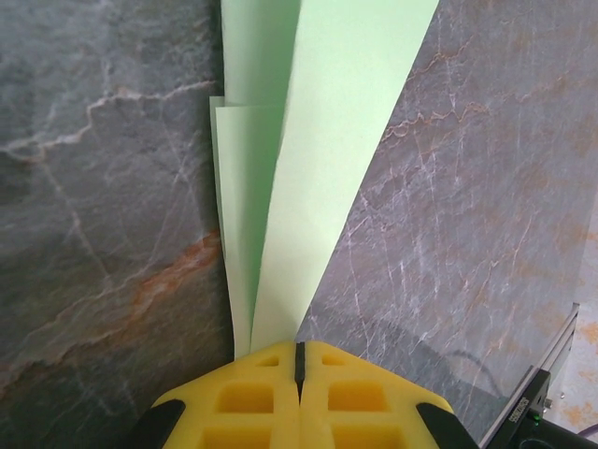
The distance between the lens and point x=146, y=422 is 2.3 in.
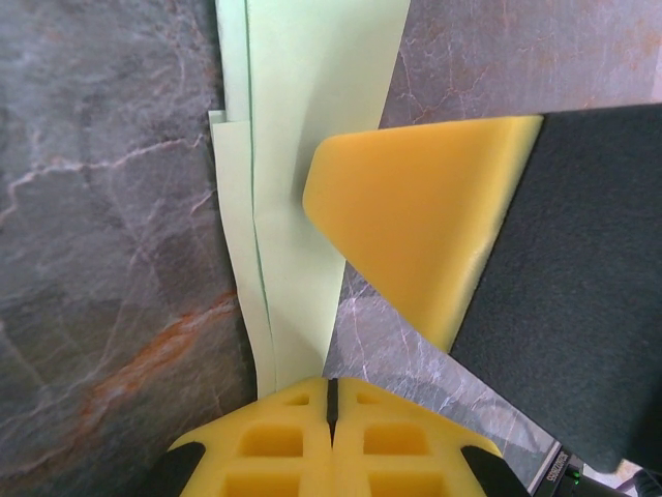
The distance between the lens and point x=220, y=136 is 2.6 in.
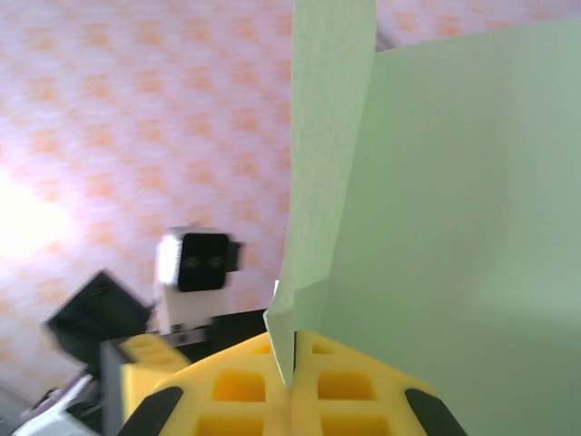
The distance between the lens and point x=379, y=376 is 2.6 in.
